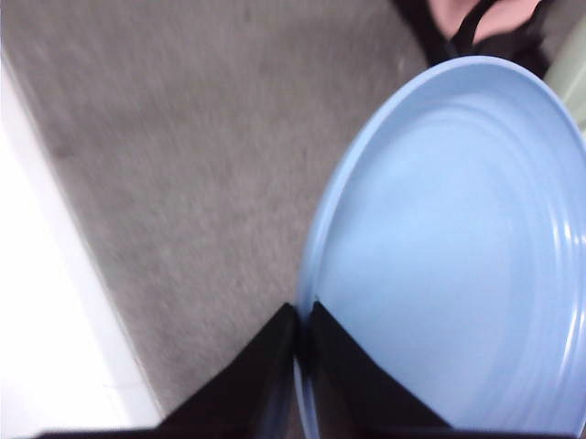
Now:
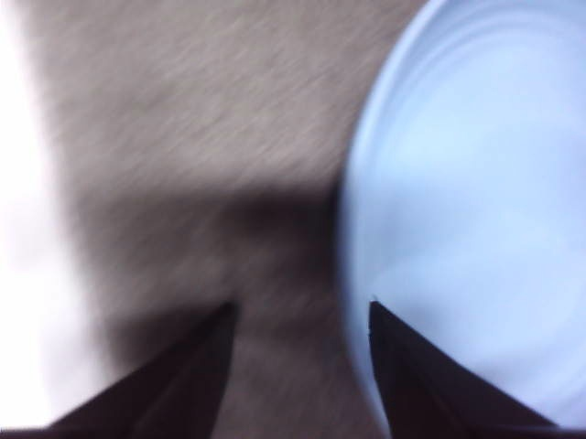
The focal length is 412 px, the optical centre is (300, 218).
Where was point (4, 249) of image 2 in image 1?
[70, 283]
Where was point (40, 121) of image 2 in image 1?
[74, 223]
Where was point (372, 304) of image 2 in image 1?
on the gripper
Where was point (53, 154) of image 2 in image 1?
[83, 235]
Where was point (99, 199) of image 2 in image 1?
[108, 250]
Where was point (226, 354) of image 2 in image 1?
on the gripper
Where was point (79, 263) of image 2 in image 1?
[105, 281]
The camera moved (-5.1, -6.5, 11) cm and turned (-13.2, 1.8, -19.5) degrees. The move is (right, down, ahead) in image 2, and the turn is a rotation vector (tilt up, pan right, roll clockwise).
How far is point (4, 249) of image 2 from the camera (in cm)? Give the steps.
In image 1: (70, 283)
Lens distortion: small
Without the rotation = (70, 283) rotated by (13.2, -1.8, 19.5) degrees = (57, 104)
Parallax in y = 104 - 249 = -145 px
Pixels from centre = 104 - 218 = -114 px
Depth = (focal length * move down - pixels from centre * move ahead) / parallax = (412 * (-6.5) - (-114) * 11) / (-145) = (-2678 - (-1254)) / (-145) = -1424 / (-145) = 9.8 cm
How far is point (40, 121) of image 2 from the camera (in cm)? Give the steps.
In image 1: (74, 223)
Lens distortion: small
Without the rotation = (74, 223) rotated by (13.2, -1.8, 19.5) degrees = (75, 43)
Parallax in y = 43 - 121 = -78 px
Pixels from centre = 43 - 218 = -175 px
Depth = (focal length * move down - pixels from centre * move ahead) / parallax = (412 * (-6.5) - (-175) * 11) / (-78) = (-2678 - (-1925)) / (-78) = -753 / (-78) = 9.7 cm
